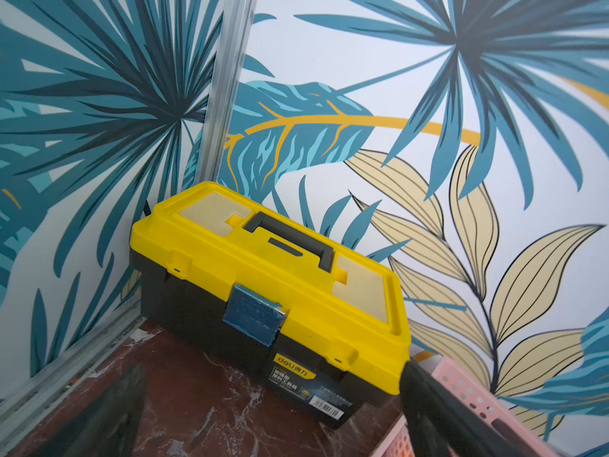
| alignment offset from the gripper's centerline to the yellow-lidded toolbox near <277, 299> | 6 millimeters to the right / 109 millimeters down |
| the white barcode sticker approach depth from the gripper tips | 137 millimeters |
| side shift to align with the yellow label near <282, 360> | 13 millimeters to the right |
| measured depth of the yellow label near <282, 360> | 327 millimeters |
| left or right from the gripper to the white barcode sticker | Right |
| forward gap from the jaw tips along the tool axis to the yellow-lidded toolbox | 161 millimeters |
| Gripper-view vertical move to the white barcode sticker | Down |
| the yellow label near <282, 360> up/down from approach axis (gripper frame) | 202 millimeters down |
